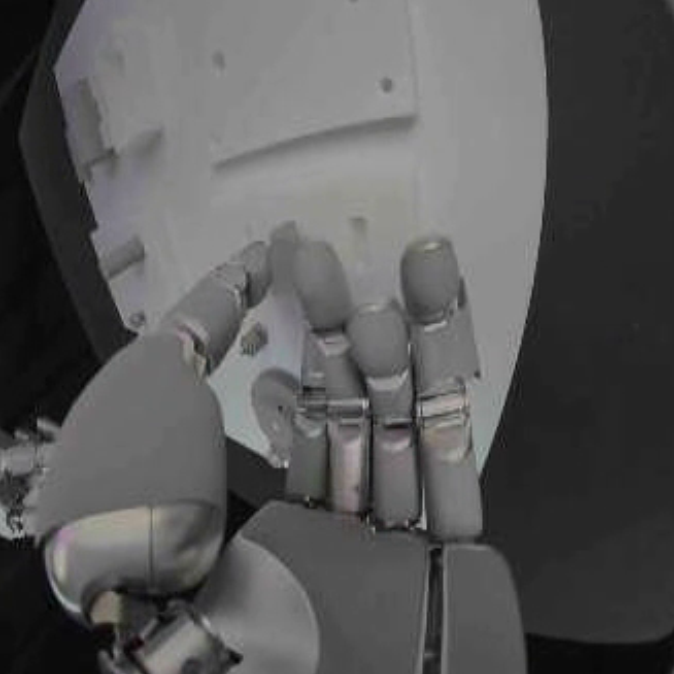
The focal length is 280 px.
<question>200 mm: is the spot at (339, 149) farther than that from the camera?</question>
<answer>No.</answer>
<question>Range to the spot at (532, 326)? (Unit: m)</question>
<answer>The depth is 0.120 m.</answer>
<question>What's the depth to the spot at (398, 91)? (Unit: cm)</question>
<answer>Around 9.1 cm.</answer>
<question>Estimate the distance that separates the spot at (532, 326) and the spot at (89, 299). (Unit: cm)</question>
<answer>That's roughly 58.4 cm.</answer>
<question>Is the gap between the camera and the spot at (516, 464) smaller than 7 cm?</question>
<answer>No.</answer>
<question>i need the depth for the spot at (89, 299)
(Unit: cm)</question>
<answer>Looks like 36.3 cm.</answer>
